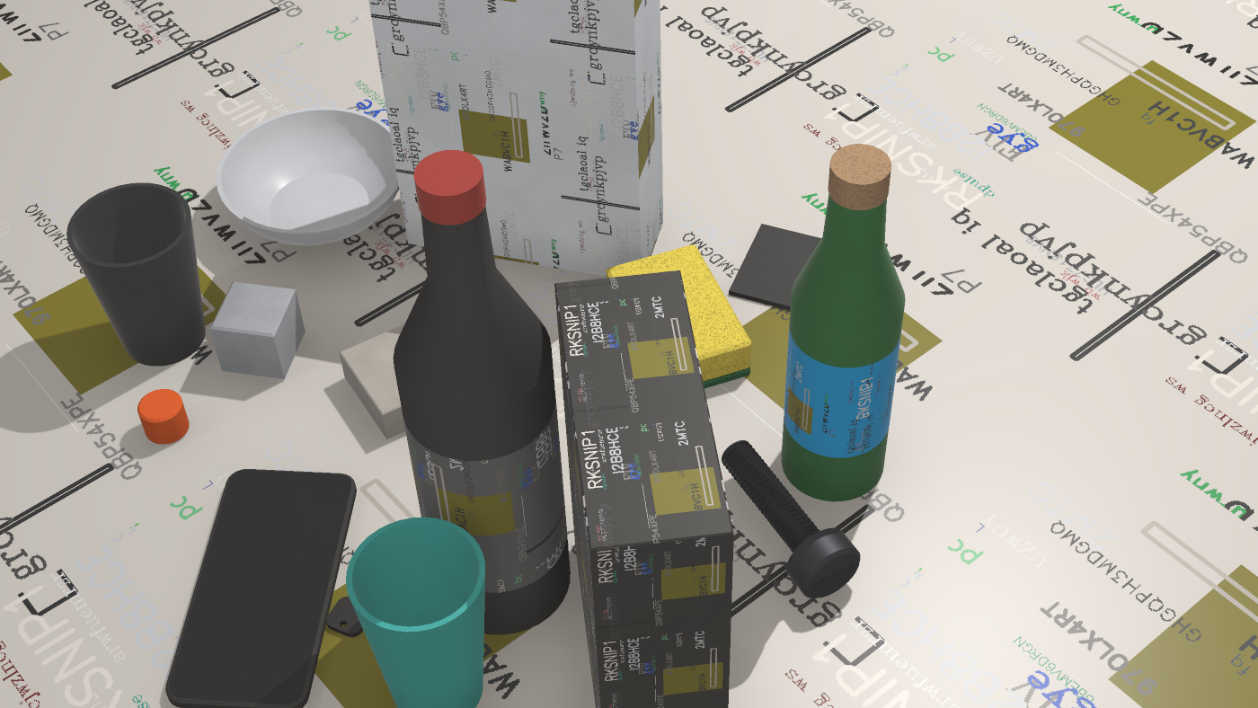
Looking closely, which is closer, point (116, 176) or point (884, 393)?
point (884, 393)

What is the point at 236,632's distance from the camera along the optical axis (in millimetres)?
957

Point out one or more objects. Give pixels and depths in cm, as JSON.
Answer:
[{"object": "cylinder", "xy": [163, 416], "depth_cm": 104.3}]

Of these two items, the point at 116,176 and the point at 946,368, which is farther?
the point at 116,176

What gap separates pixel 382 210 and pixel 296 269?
6.9 centimetres

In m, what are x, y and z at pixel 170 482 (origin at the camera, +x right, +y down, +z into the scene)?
(-0.269, 0.075, 1.039)

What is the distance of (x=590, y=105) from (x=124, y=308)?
11.93 inches

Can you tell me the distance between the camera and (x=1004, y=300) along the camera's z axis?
3.681 feet

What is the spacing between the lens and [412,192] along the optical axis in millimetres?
1133

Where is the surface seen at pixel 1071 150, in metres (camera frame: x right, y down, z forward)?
(0.304, -0.140, 1.217)

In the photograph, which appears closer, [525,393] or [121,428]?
[525,393]

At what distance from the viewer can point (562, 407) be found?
1.071 metres

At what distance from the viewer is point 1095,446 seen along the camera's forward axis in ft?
3.412

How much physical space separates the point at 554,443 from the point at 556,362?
21.4cm

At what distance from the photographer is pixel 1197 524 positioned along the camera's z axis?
3.281ft

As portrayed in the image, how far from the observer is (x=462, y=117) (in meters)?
1.074

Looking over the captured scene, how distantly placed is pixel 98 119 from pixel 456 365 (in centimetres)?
56.8

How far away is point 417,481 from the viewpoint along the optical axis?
35.25 inches
